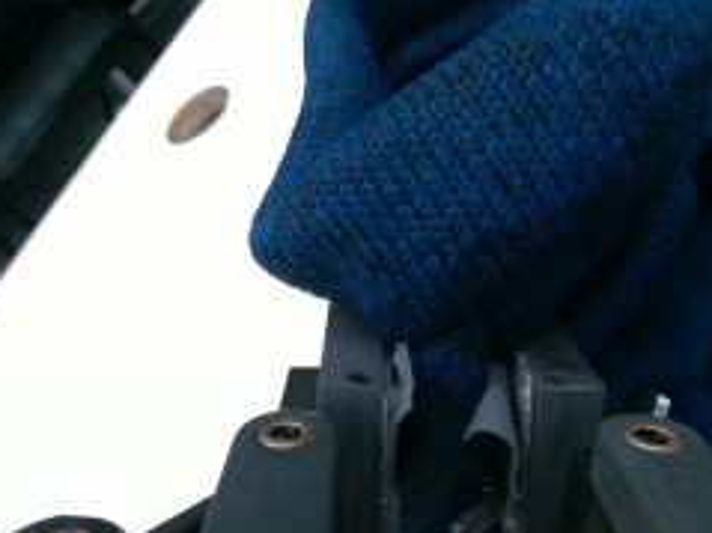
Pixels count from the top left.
The surface at column 81, row 25 lies at roughly 1253 millimetres from the camera.
Weighing the surface at column 487, row 340 against the surface at column 46, row 349 for camera distance, the nearer is the surface at column 487, row 340.
The segment joining the surface at column 710, row 507 and the surface at column 493, row 72 has a length of 55 millimetres.
The surface at column 64, row 460 sits 297 millimetres from the camera.
The range from the camera to the surface at column 493, row 72 is 81 millimetres.
Between the surface at column 171, row 200 and the surface at column 710, row 507, the nearer to the camera turns out to be the surface at column 710, row 507.
